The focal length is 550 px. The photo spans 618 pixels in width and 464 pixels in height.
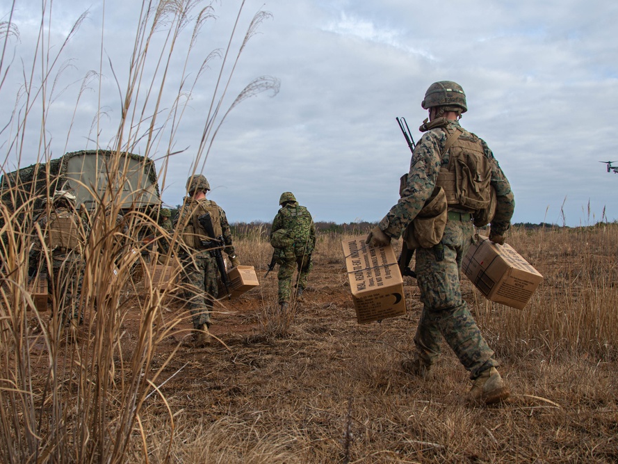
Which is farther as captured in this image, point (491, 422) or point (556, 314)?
point (556, 314)

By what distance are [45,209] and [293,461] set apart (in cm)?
143

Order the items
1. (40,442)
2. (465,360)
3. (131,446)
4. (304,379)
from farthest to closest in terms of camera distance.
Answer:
1. (304,379)
2. (465,360)
3. (131,446)
4. (40,442)

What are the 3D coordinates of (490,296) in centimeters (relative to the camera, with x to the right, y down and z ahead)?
(121, 43, 363)

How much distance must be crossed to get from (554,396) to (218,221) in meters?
4.15

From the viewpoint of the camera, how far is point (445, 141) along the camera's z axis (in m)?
3.55

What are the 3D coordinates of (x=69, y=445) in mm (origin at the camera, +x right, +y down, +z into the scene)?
(-794, 709, 1818)

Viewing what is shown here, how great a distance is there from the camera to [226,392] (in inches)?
146

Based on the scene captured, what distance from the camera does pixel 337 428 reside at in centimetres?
279

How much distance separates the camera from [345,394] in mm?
3399

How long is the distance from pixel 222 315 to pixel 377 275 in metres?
4.89

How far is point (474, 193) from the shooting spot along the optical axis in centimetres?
353

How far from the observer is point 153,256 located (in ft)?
6.36

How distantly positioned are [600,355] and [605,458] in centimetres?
188

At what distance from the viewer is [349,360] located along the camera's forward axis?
14.3 feet

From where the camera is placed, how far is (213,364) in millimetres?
4644

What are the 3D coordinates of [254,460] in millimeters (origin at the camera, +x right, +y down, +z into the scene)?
(-222, 934, 2239)

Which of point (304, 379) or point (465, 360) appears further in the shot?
point (304, 379)

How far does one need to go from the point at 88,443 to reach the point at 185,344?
3.89m

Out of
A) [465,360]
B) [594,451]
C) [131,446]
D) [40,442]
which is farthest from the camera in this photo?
[465,360]

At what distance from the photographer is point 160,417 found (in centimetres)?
299

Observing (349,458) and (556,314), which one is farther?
(556,314)

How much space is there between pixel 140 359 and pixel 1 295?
0.51 metres
